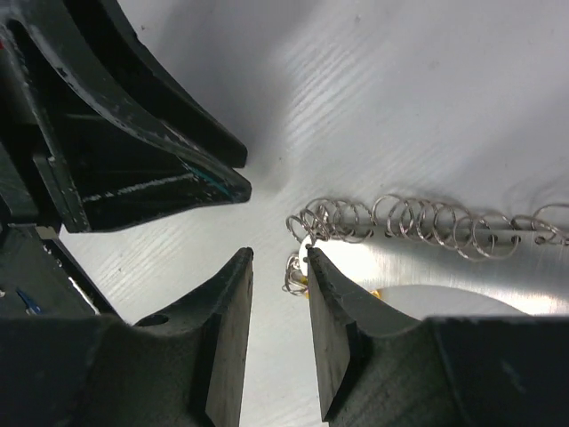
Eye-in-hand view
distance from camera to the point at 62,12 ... 10.3 cm
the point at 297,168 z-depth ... 19.7 cm
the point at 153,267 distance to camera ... 25.2 cm
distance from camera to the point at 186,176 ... 16.2 cm
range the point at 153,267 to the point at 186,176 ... 11.7 cm
